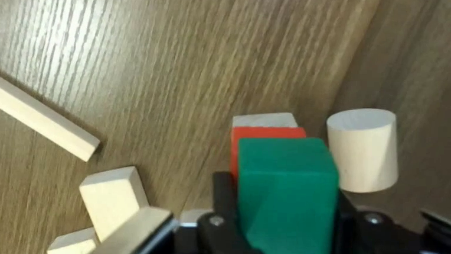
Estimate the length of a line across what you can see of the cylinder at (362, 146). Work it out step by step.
Physical size ≈ 4.0 cm
Opposite edges: (360, 109), (365, 192)
Apparent size = √((365 − 360)² + (192 − 109)²) = 83 px
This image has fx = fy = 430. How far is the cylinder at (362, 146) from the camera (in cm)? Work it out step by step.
Depth = focal length × physical size ÷ apparent size = 430 × 4.0 ÷ 83 = 20.7 cm
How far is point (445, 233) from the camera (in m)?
0.119
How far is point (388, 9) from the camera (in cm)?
19.6
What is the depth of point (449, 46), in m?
0.200
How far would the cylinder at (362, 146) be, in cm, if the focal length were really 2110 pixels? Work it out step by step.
Depth = focal length × physical size ÷ apparent size = 2110 × 4.0 ÷ 83 = 101.7 cm
